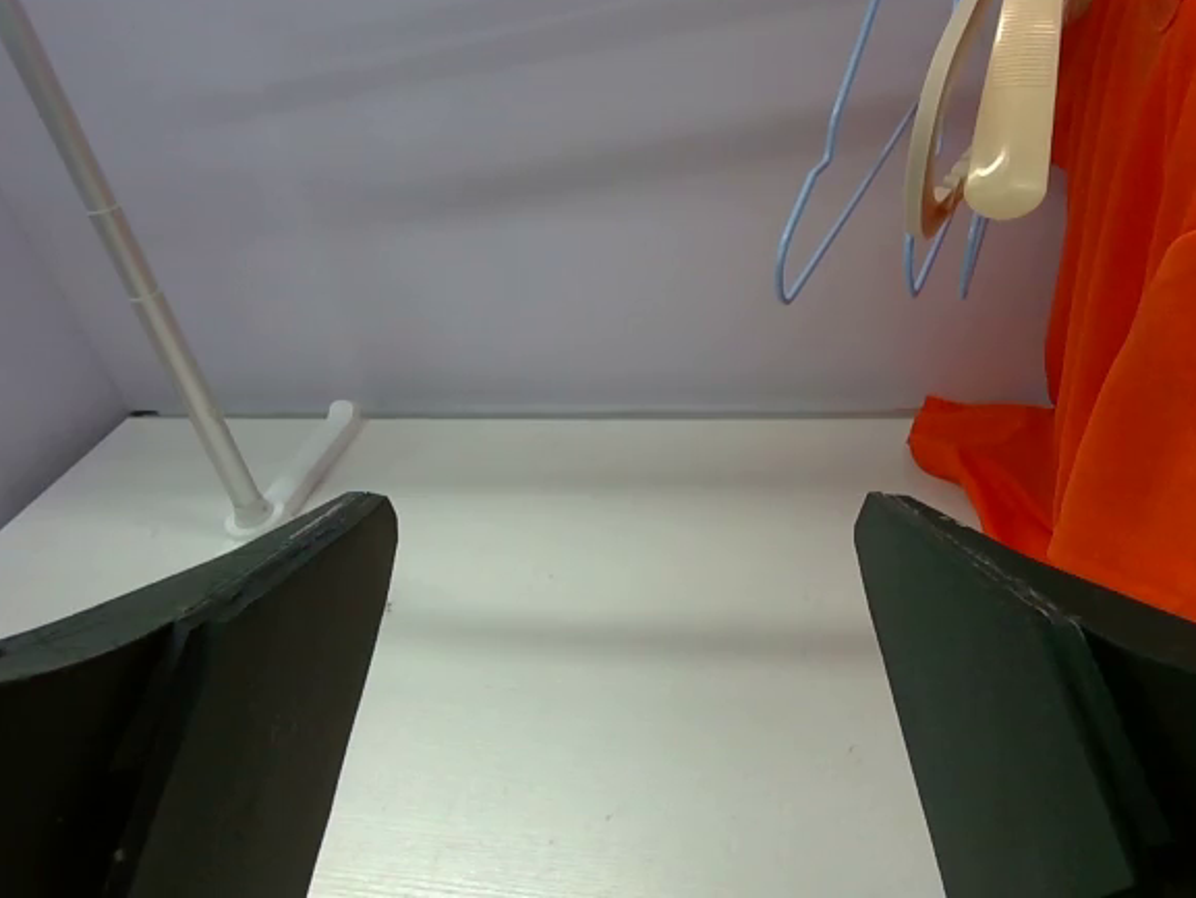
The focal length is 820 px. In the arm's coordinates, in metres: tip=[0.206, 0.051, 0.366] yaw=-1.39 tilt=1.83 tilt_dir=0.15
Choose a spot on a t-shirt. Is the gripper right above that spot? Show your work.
T-shirt: pixel (1147, 484)
Going straight down, the gripper lands: below the picture
Offset right in the picture ≈ 0.173 m
Offset up in the picture ≈ 0.118 m
Picture right, in the arm's axes = (cos(yaw), sin(yaw)) = (cos(-1.39), sin(-1.39)) = (0.180, -0.984)
Picture up, in the arm's axes = (-sin(yaw), cos(yaw)) = (0.984, 0.180)
Move = offset right * picture right + offset up * picture up = 0.173 * (0.180, -0.984) + 0.118 * (0.984, 0.180) = (0.147, -0.149) m
Goal = tip + move = (0.206, 0.051) + (0.147, -0.149) = (0.353, -0.098) m
Distance to move = sqrt(0.147^2 + (-0.149)^2) = 0.209 m
Lined up (within 0.02 m)? 0.209 >= 0.02, so no
